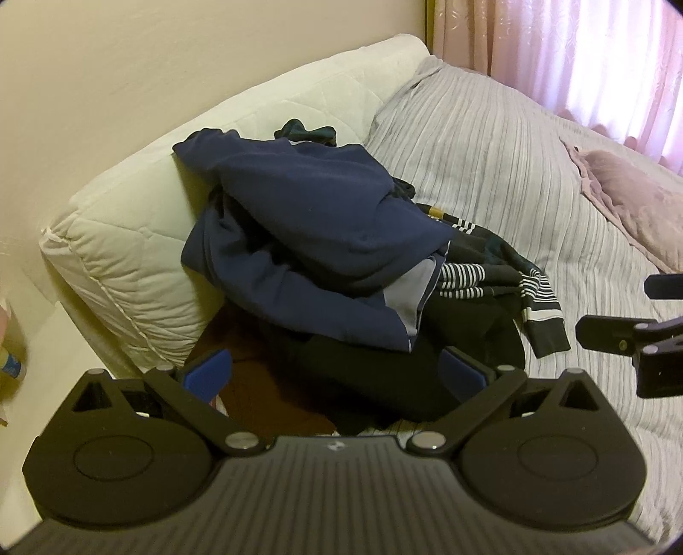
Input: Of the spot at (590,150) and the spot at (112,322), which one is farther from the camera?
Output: spot at (590,150)
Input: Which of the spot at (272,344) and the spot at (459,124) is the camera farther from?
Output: spot at (459,124)
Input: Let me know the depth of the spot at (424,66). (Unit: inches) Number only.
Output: 33.7
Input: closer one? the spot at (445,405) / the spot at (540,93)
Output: spot at (445,405)
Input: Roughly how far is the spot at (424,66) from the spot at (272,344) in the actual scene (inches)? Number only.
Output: 39.0
